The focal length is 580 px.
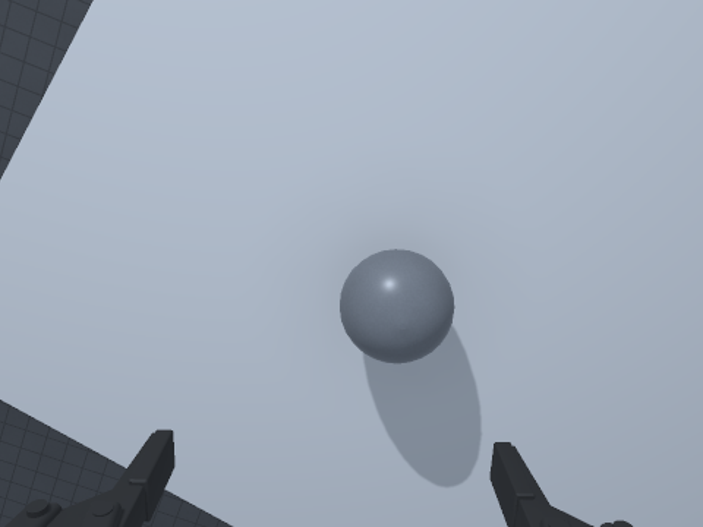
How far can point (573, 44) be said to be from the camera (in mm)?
200

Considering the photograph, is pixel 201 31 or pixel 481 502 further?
pixel 481 502

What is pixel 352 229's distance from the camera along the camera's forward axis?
0.215m

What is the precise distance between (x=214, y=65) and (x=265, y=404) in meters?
0.131

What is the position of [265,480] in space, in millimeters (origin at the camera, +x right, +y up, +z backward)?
(-36, -91, -242)

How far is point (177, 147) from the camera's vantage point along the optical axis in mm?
206

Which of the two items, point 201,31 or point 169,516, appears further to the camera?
point 169,516

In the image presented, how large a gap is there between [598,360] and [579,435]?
3.4 cm

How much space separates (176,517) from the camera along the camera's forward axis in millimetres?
247

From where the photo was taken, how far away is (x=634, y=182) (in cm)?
21.3

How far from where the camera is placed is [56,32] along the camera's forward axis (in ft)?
0.642

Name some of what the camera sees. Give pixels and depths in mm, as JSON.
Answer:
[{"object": "ball", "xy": [397, 306], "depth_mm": 182}]

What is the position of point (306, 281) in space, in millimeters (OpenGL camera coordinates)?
(-17, -7, -220)

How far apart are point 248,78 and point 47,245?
98 mm

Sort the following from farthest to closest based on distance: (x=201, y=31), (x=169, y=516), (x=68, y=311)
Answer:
1. (x=169, y=516)
2. (x=68, y=311)
3. (x=201, y=31)

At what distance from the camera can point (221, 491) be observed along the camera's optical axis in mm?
243

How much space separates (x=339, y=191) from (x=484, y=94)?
0.061 m

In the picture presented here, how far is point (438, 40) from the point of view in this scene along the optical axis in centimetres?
19.9
